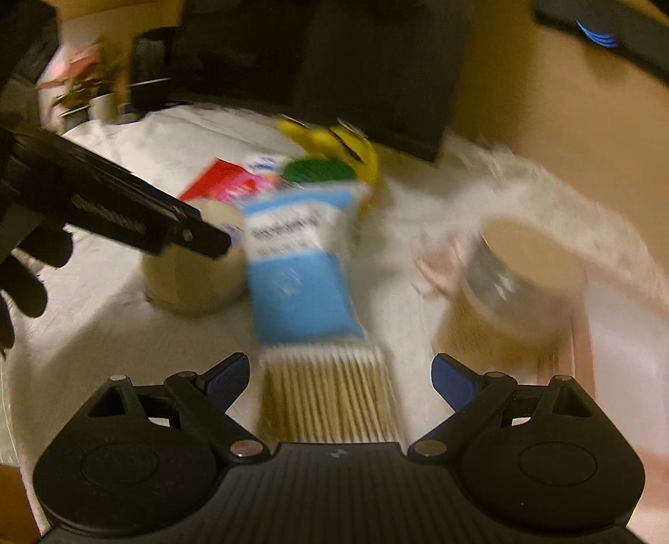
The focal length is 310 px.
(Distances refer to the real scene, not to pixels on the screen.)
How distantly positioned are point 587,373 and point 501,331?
62 mm

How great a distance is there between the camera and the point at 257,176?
28.8 cm

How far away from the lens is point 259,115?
45.9cm

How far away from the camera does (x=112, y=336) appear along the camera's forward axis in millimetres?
184

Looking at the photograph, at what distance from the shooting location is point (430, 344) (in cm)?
21.6

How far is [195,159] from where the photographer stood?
36.5 cm

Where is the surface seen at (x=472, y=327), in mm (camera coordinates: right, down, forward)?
(73, 25, 160)

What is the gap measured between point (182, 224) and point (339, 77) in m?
0.284

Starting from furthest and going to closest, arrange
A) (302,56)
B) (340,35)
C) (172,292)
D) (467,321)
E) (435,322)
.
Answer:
1. (302,56)
2. (340,35)
3. (435,322)
4. (172,292)
5. (467,321)

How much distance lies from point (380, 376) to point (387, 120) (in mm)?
262

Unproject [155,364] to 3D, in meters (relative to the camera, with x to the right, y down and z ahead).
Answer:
(-0.120, 0.054, 0.176)

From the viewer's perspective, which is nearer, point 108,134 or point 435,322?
point 435,322

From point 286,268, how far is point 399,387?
10.1 cm

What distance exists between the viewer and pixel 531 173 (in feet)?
0.926

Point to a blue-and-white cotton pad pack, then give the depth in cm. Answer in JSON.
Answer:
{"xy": [297, 268], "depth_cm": 18.4}

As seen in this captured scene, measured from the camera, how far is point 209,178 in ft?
0.999

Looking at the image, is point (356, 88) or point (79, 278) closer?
point (79, 278)

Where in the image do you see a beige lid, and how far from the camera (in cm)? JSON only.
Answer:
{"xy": [535, 252], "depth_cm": 14.5}

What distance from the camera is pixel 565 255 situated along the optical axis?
0.148m
